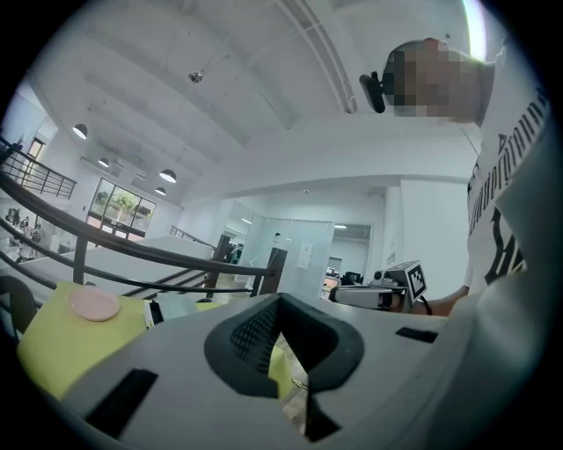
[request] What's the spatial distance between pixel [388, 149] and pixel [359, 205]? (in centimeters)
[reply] 209.2 cm.
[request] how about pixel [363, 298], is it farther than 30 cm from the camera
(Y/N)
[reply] N.
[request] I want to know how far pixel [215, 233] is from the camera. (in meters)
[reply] 3.393 m.
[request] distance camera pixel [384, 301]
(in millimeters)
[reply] 170 mm.
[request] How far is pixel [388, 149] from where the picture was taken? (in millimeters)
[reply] 1131 mm.
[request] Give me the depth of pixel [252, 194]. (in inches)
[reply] 100.3 in.
